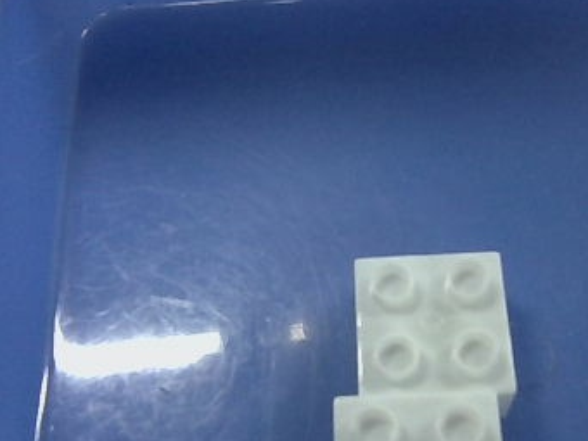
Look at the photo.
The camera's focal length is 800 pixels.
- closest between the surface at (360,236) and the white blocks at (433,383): white blocks at (433,383)
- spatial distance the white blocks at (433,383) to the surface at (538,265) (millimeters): 49
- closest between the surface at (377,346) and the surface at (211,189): surface at (377,346)
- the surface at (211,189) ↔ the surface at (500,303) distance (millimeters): 83
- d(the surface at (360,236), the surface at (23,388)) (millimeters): 86
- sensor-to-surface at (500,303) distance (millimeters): 166
